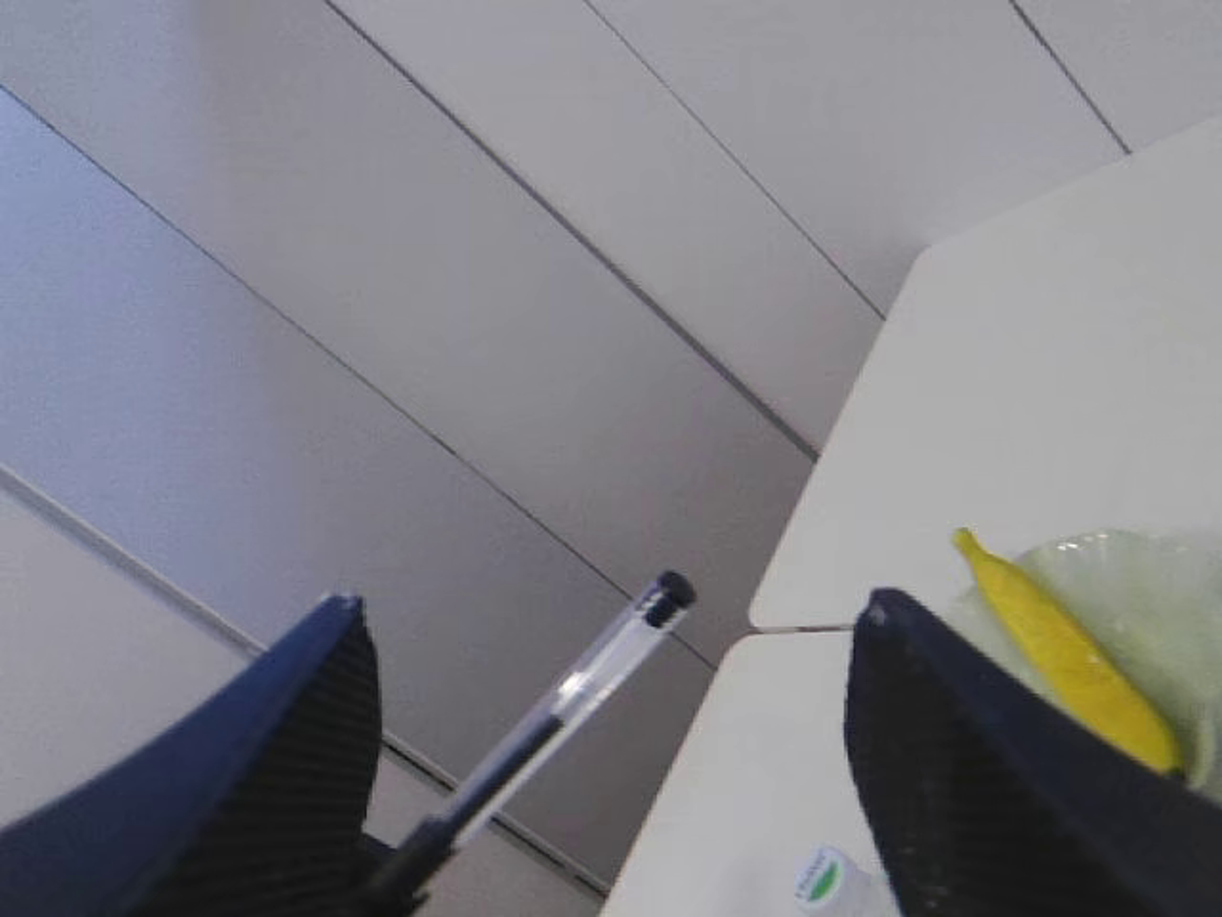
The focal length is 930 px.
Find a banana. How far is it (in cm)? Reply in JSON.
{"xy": [1058, 640], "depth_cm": 62.0}
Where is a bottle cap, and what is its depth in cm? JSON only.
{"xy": [820, 883], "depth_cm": 44.4}
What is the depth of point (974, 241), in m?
1.198
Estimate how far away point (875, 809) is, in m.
0.109
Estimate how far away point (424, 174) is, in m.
1.550
